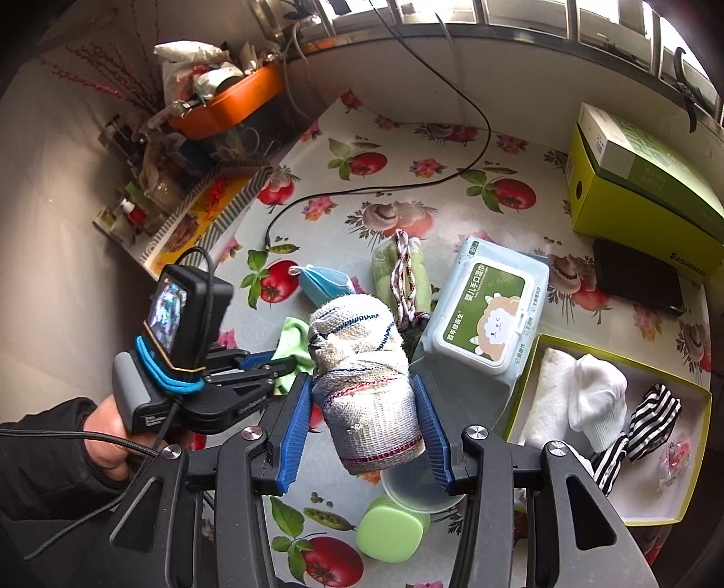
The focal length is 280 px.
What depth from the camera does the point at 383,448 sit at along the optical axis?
0.321ft

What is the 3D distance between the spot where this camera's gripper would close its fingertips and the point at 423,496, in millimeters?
116

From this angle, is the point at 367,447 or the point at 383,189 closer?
the point at 367,447

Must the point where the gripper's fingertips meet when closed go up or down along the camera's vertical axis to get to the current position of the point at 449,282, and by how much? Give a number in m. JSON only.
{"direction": "up", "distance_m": 0.058}

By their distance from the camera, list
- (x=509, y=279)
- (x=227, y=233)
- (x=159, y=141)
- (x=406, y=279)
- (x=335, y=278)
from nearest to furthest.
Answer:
(x=509, y=279) → (x=406, y=279) → (x=335, y=278) → (x=227, y=233) → (x=159, y=141)

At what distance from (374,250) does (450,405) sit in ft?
0.794

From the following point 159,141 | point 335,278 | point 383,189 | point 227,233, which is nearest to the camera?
point 335,278

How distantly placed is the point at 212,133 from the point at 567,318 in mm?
698

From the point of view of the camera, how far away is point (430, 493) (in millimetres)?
165

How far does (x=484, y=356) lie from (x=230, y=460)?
7.04 inches

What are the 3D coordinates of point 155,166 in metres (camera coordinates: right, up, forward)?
(-0.550, 0.376, 0.520)

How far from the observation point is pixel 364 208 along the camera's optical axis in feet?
1.269

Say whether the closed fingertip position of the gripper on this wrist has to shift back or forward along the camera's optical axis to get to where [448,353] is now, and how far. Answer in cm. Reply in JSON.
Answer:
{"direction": "forward", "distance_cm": 7.1}

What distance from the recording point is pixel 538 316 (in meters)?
0.200

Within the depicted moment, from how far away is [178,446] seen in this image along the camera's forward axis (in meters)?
0.065

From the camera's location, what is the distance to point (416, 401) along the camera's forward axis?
0.110 meters

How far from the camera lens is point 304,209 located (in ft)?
1.387

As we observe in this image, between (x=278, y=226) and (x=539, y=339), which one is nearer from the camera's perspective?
(x=539, y=339)

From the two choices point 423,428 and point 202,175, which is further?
point 202,175

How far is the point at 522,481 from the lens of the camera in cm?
6.2

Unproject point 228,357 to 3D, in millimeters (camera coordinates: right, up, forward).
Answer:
(-131, -49, 249)

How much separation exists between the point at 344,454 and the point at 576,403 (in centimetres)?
20.3

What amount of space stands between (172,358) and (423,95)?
0.536 m

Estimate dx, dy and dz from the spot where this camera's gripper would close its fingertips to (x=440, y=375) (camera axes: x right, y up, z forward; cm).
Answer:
(6.1, -1.7, 8.0)

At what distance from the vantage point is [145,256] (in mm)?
521

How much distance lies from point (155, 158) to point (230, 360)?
2.247 ft

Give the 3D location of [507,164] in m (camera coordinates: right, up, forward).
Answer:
(0.232, 0.228, 0.358)
